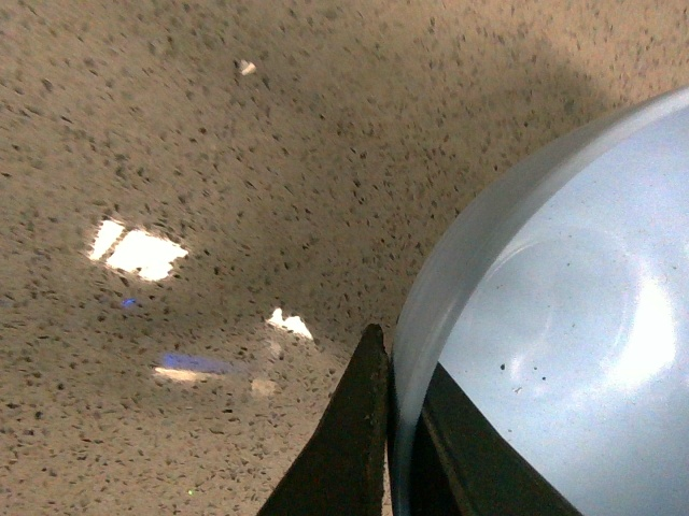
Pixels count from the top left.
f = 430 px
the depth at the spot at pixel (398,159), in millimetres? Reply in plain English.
150 mm or so.

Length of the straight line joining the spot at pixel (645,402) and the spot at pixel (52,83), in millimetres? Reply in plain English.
About 208 mm.

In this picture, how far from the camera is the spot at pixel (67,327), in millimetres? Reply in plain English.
Roughly 131 mm.

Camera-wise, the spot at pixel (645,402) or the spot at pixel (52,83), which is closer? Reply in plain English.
the spot at pixel (52,83)

